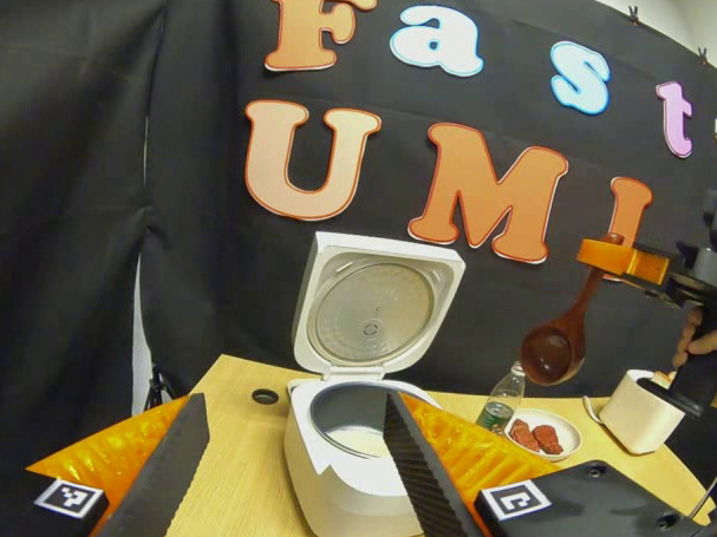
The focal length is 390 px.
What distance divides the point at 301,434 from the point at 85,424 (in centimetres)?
73.4

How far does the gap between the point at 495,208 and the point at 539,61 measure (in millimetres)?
471

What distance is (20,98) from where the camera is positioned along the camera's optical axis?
0.394 m

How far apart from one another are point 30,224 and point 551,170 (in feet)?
3.781

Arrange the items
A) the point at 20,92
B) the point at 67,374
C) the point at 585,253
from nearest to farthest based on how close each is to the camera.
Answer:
the point at 585,253 → the point at 20,92 → the point at 67,374

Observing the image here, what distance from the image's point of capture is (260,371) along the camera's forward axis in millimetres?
837

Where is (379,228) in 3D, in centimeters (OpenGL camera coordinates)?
(5.1, 10.4, -86.8)

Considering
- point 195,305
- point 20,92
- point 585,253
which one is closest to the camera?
point 585,253

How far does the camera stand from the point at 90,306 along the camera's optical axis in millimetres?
725

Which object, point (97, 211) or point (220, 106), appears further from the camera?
point (220, 106)

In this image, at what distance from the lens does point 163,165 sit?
33.57 inches

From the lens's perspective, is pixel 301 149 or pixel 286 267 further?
pixel 286 267

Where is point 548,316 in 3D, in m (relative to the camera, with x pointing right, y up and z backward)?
(0.508, -0.148, -0.907)

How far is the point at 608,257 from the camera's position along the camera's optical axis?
0.301 meters

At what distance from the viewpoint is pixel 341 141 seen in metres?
0.823

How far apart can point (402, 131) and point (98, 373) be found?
3.362 ft

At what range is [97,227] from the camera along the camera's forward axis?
2.341 ft

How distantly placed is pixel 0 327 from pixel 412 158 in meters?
0.957

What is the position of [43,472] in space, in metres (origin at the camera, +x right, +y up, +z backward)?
(-0.085, -0.070, -0.064)

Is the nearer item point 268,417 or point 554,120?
point 268,417

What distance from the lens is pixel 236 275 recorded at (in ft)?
3.146

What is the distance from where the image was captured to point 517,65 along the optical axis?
0.769 meters

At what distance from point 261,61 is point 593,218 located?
3.161 feet
